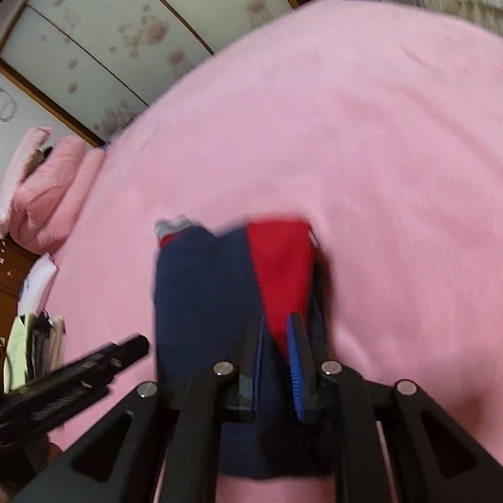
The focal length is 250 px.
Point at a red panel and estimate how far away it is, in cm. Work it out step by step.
Position in the image: (284, 267)
Endpoints: (260, 293), (312, 280)
Size in pixels = √((312 − 260)² + (293 − 280)²) = 54 px
Real size ≈ 3.1 cm
Depth = focal length × real size / size in pixels = 250 × 3.1 / 54 = 14.4 cm
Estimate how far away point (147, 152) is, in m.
0.580
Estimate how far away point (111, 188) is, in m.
0.659
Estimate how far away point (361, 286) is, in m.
0.158
